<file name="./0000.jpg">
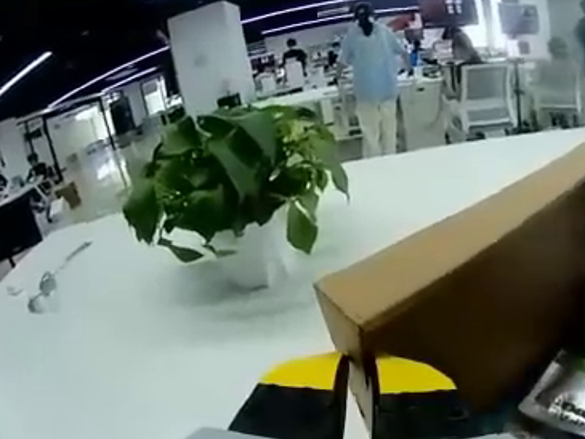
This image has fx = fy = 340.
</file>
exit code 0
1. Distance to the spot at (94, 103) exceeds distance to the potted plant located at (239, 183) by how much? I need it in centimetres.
About 451 cm.
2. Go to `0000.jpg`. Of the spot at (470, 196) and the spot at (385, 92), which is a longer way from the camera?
The spot at (385, 92).
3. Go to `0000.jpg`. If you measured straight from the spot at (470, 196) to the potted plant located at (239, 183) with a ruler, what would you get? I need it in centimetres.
About 51 cm.
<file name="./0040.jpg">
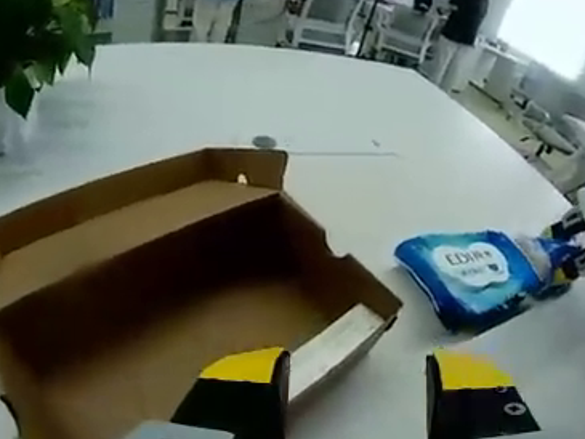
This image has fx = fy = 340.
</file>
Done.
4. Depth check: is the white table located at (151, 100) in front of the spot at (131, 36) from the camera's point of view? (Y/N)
Y.
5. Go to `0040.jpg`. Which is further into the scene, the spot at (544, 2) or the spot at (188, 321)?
The spot at (544, 2).
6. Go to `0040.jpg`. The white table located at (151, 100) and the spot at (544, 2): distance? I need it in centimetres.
About 503 cm.
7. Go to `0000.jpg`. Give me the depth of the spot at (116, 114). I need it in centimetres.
About 510 cm.
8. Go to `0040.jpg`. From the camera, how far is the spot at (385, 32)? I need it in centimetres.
About 267 cm.
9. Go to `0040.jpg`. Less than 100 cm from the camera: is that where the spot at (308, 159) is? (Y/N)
Y.
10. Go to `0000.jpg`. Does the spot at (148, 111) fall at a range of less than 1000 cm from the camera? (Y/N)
Y.
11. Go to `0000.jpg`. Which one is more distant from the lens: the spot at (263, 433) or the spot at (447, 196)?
The spot at (447, 196).
